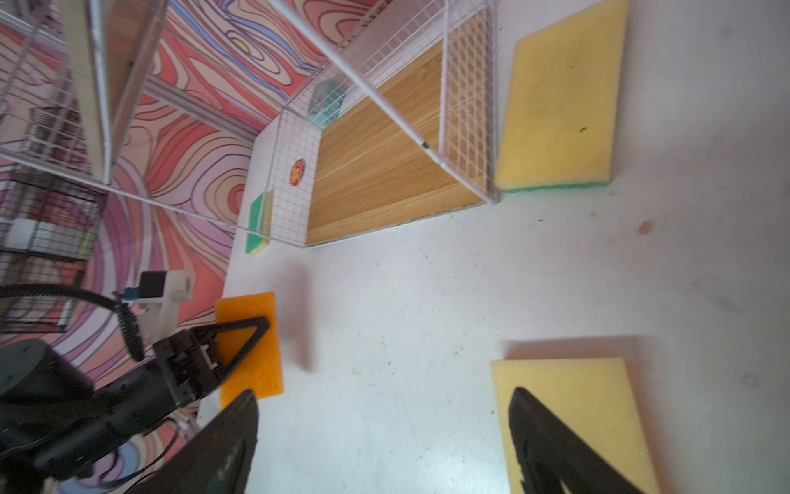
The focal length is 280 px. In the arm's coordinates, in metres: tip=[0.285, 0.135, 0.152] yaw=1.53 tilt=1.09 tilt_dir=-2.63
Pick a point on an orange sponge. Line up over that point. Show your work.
Orange sponge: pixel (256, 374)
Spot straight below the gripper: (522, 384)
Gap right in the image ≈ -0.280 m
Gap up in the image ≈ 0.004 m
Image right, in the arm's axes = (cos(yaw), sin(yaw)) = (cos(1.53), sin(1.53)) = (0.041, 0.999)
Image up, in the arm's axes = (-sin(yaw), cos(yaw)) = (-0.999, 0.041)
Move = gap right * image right + gap up * image up = -0.280 * (0.041, 0.999) + 0.004 * (-0.999, 0.041) = (-0.015, -0.280) m
New position = tip + move = (0.285, 0.135) + (-0.015, -0.280) = (0.270, -0.145) m
Length of the move = sqrt((-0.015)^2 + (-0.280)^2) = 0.280 m
Lined up already (within 0.02 m)? 0.280 >= 0.02, so no
